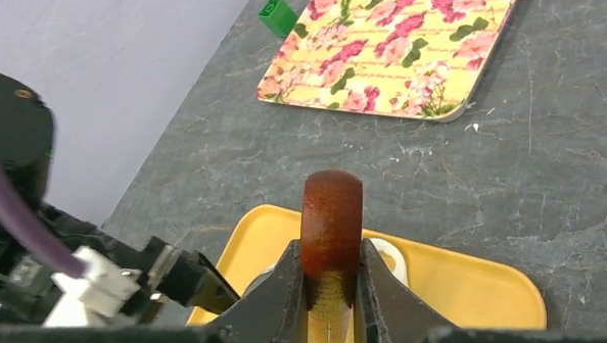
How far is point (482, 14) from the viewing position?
1.343ft

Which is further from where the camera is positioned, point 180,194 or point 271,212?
point 180,194

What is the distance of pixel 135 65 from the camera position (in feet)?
2.504

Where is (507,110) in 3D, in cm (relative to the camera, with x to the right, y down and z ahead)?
(16.3, -4.9, 34.4)

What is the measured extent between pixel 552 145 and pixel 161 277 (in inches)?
10.71

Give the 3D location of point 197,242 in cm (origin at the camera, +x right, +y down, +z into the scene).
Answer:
(-12.1, 8.2, 51.5)

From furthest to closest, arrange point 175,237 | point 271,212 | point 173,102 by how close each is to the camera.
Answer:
point 173,102 > point 175,237 > point 271,212

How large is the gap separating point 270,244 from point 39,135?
265 millimetres

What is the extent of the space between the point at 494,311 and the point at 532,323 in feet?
0.082

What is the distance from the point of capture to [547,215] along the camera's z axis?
11.12 inches

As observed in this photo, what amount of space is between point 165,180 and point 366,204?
0.356 metres

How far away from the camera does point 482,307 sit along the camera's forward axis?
276 millimetres

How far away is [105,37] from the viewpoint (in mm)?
727

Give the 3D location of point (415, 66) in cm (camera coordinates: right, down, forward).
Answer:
(10.9, -10.2, 42.9)

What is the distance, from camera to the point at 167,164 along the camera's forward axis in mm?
657

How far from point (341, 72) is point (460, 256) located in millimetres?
272

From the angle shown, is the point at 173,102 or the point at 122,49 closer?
the point at 122,49

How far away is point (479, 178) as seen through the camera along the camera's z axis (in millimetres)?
329

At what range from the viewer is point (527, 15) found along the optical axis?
1.247 feet

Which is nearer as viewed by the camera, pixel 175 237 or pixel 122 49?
pixel 175 237

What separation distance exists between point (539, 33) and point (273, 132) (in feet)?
0.971

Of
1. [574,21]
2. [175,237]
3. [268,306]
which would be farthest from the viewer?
[175,237]

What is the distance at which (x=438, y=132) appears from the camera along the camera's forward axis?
376 mm
